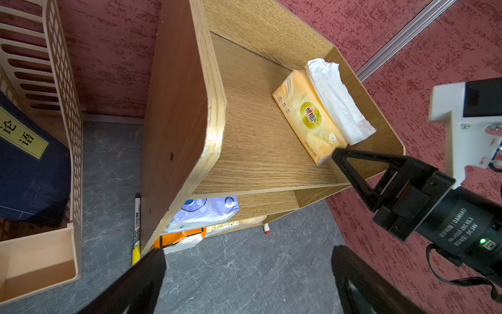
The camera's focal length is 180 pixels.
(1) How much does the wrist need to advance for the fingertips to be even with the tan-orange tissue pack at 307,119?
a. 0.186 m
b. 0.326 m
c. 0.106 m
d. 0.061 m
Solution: a. 0.186 m
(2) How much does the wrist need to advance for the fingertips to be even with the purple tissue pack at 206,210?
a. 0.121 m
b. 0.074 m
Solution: a. 0.121 m
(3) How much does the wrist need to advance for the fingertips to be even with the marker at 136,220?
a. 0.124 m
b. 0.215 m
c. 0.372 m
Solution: b. 0.215 m
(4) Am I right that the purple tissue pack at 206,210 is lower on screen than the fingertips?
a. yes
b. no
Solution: b. no
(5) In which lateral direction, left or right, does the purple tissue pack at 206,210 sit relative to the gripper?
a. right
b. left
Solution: b. left
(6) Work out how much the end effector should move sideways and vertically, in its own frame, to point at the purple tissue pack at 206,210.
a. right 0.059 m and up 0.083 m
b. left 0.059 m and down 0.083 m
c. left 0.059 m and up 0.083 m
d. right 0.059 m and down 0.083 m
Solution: b. left 0.059 m and down 0.083 m
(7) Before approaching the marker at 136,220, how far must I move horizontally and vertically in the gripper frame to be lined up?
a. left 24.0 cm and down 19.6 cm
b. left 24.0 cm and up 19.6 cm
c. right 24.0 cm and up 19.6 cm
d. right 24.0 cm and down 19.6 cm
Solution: a. left 24.0 cm and down 19.6 cm
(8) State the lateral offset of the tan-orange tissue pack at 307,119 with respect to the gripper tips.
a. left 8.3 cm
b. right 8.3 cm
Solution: b. right 8.3 cm
